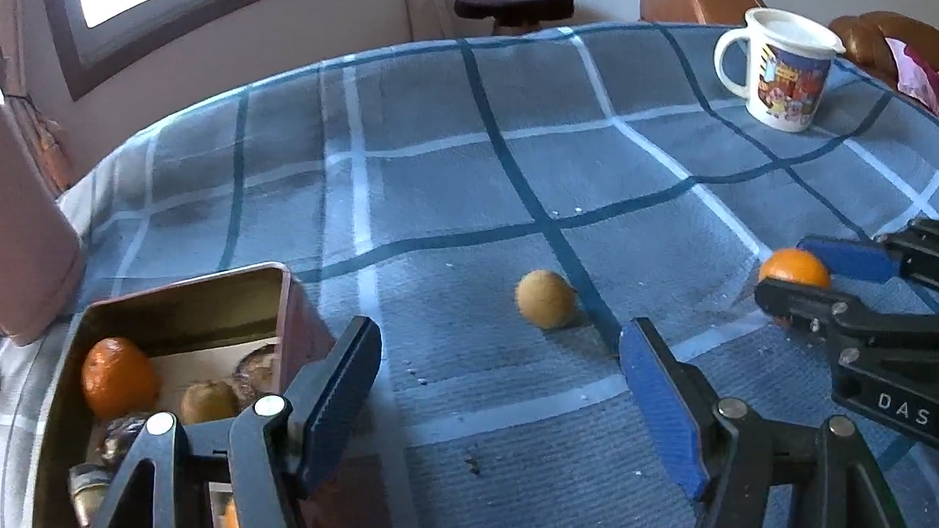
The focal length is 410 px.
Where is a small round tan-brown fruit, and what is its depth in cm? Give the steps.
Position in the image: (544, 295)
Opposite edges: (525, 275), (565, 324)
Size in the image = √((565 - 525)² + (324 - 275)²) = 63 px
Actual size ≈ 2.8 cm
Distance from the camera = focal length × actual size / size in the image = 410 × 2.8 / 63 = 18.2 cm
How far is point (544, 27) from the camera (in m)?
2.060
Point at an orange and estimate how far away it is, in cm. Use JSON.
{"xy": [793, 265], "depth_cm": 15.4}
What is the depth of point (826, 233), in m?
0.207
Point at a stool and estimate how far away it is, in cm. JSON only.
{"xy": [518, 7], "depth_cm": 182.3}
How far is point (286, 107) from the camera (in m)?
0.309
